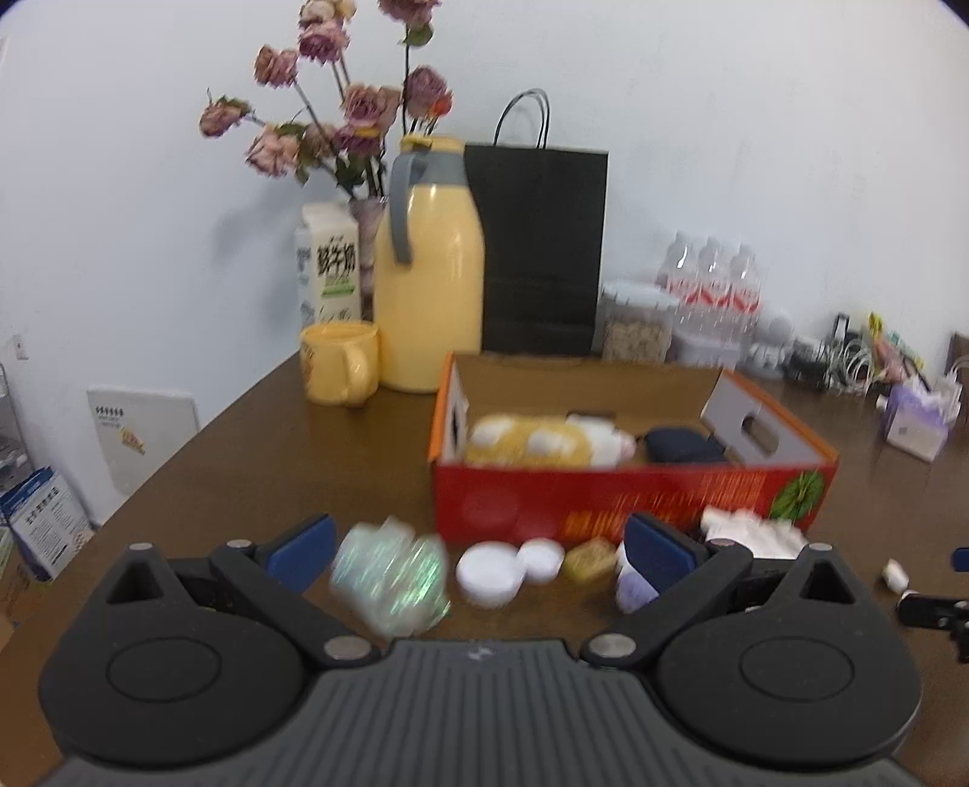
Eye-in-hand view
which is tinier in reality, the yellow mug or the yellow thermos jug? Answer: The yellow mug
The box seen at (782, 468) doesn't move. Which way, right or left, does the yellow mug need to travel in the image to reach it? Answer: Right
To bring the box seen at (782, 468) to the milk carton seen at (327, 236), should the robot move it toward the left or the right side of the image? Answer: Left
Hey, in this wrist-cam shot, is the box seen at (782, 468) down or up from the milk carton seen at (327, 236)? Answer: Down
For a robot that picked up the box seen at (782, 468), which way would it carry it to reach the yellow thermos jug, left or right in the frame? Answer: Left
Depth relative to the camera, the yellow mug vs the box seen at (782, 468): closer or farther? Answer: Farther
